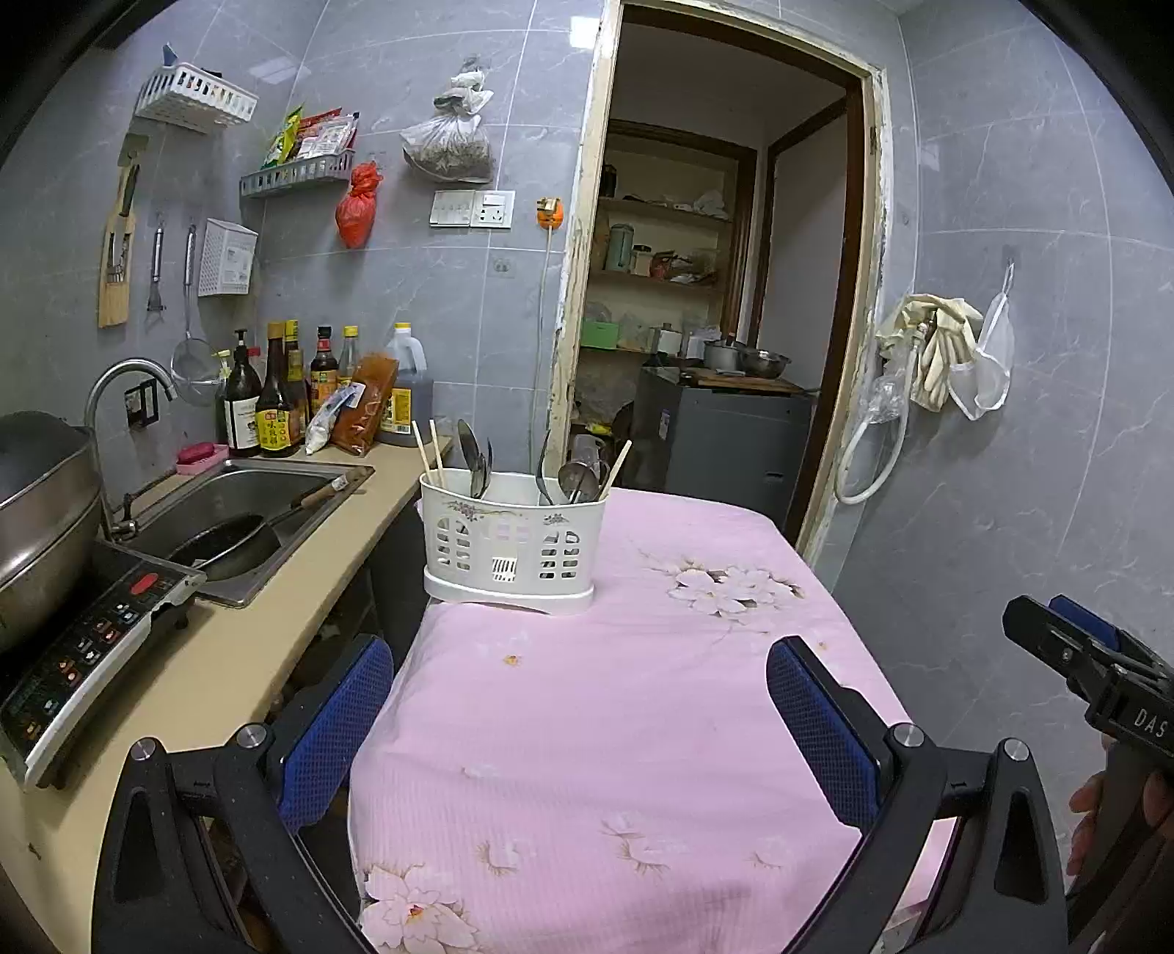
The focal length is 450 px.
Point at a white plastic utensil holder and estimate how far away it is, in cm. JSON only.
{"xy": [503, 548], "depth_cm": 43.1}
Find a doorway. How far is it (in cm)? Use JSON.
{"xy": [792, 316], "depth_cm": 152.0}
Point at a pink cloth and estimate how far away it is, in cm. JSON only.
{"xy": [601, 780], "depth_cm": 27.9}
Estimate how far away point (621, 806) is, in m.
0.257
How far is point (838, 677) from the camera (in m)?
0.391
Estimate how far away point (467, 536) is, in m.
0.427
